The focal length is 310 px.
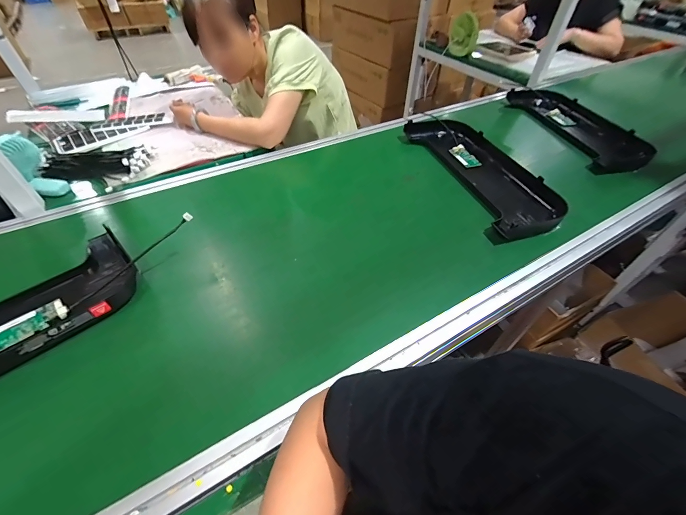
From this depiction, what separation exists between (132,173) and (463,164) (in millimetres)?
858

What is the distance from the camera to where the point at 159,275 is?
1.900ft

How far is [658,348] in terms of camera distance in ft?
3.992

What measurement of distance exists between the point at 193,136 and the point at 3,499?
32.17 inches

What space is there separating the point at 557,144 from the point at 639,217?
354 mm

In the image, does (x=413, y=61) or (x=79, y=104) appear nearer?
(x=79, y=104)

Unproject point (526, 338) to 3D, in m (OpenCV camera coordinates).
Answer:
(0.675, 0.299, 1.147)

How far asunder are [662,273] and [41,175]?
260.9 cm

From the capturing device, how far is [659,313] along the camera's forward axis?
1170 millimetres

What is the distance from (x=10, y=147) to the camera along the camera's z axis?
66.3 centimetres

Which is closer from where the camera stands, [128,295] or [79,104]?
[128,295]

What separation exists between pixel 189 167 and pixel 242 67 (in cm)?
31.2

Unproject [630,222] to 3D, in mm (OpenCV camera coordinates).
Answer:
(686, -84, 743)

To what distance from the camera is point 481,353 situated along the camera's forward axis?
52.35 inches

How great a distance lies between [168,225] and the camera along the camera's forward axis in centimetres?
69.2

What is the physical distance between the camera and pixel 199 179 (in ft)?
2.628

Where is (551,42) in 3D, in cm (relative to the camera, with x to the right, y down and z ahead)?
(81.9, -84.6, 122.8)

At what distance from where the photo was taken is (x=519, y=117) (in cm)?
110.0

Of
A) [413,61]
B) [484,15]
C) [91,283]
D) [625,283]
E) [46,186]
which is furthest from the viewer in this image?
[484,15]

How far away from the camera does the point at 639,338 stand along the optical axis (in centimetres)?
125.6

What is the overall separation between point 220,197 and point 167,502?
2.079 ft

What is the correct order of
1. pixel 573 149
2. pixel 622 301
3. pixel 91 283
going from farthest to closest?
1. pixel 622 301
2. pixel 573 149
3. pixel 91 283

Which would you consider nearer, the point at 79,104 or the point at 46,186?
the point at 46,186
